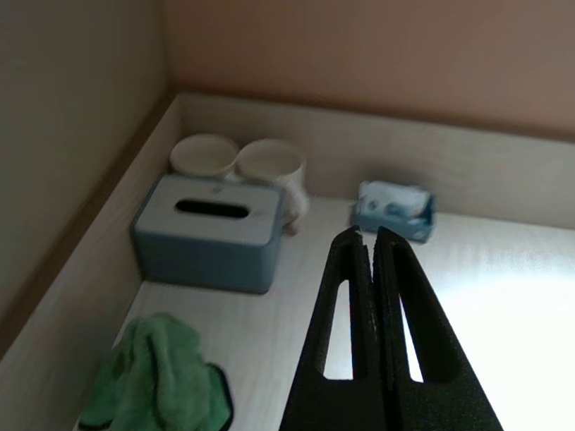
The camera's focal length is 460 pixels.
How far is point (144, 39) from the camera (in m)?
0.521
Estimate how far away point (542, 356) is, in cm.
56.6
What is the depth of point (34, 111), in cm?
35.0
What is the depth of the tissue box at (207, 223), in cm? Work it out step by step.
True size ~ 13.5 cm
Edges: (200, 286), (213, 180)
Size in pixels = sqrt((213 - 200)**2 + (286 - 180)**2) = 107 px
Depth = focal length * true size / size in pixels = 460 * 13.5 / 107 = 58.0 cm
